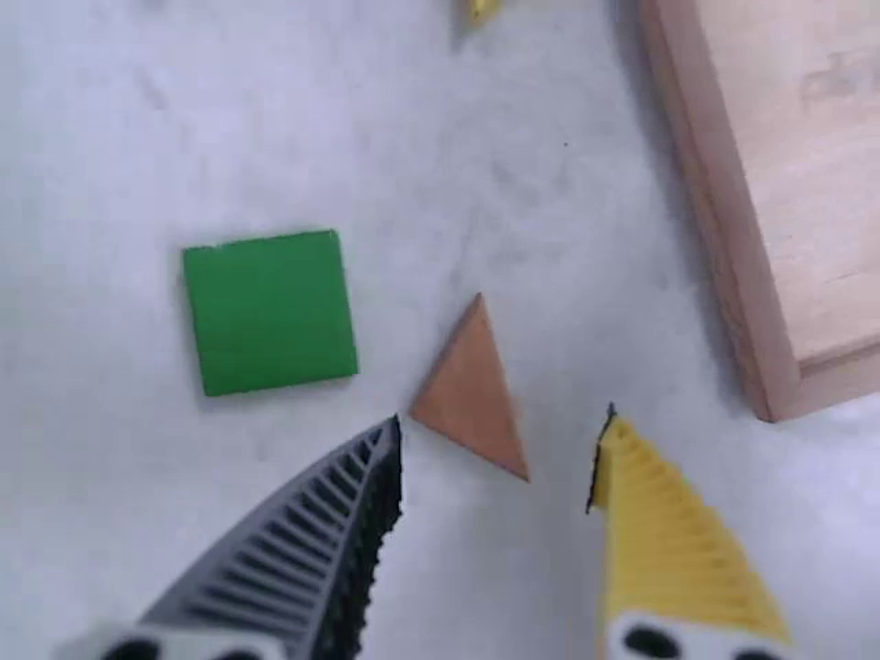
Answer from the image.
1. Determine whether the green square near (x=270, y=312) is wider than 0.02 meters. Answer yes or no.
Yes.
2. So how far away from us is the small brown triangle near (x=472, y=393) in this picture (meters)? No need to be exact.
0.15 meters or so.
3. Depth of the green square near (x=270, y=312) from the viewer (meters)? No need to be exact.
Around 0.14 meters.
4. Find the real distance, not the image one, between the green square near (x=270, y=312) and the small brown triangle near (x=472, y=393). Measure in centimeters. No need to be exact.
~5 centimeters
